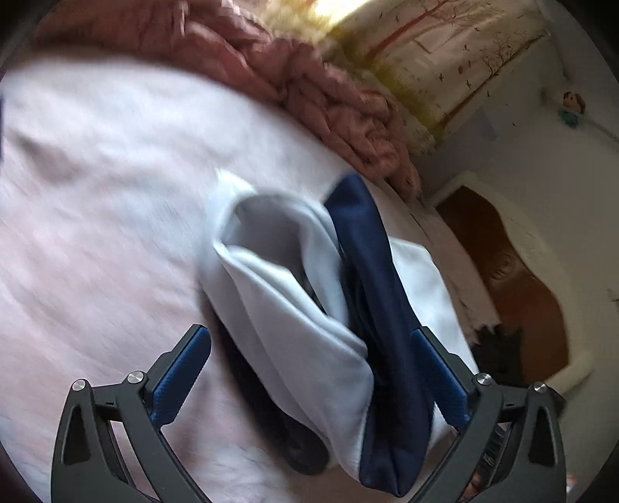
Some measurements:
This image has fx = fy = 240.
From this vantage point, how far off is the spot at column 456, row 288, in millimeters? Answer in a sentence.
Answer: The spot at column 456, row 288 sits 737mm from the camera.
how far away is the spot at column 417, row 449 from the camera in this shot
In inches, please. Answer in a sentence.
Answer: The spot at column 417, row 449 has a depth from the camera of 3.4in.
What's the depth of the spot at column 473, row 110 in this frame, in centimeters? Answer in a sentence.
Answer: Looking through the camera, the spot at column 473, row 110 is about 93.3cm away.
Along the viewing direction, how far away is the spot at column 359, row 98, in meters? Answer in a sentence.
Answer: In this image, the depth of the spot at column 359, row 98 is roughly 0.627m.
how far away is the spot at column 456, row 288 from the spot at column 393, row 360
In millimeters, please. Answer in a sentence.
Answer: Going straight from the spot at column 393, row 360 to the spot at column 456, row 288 covers 814mm.
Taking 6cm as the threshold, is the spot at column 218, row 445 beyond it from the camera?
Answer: Yes
